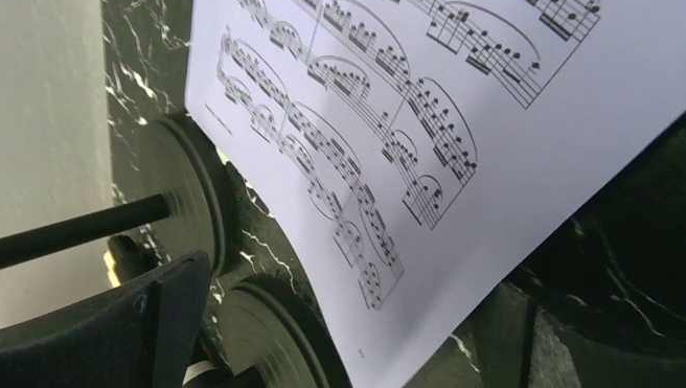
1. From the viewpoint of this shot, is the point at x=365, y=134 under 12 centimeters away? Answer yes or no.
no
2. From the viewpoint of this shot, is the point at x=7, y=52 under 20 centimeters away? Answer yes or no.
no
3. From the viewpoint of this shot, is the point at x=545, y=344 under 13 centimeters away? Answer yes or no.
yes
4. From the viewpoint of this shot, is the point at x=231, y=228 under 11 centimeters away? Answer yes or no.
no
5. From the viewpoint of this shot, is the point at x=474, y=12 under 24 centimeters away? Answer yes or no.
yes
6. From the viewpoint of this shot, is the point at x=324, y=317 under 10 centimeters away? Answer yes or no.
no
